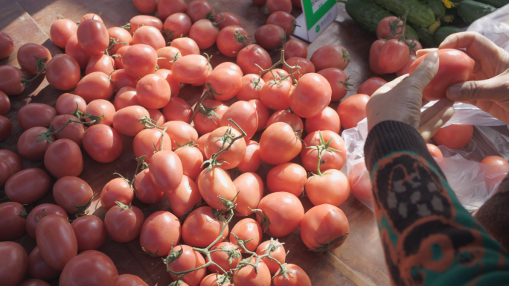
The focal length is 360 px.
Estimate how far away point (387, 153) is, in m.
0.28
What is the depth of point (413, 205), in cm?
24.9
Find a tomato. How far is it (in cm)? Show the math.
Location: (446, 72)
Edge pixels: (423, 91), (467, 55)
Span in pixels = sqrt((467 - 423)^2 + (91 - 55)^2) = 57 px
Actual span: about 6.3 cm
Distance = focal length * actual span / span in pixels = 360 * 6.3 / 57 = 39.8 cm
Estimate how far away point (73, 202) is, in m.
0.44
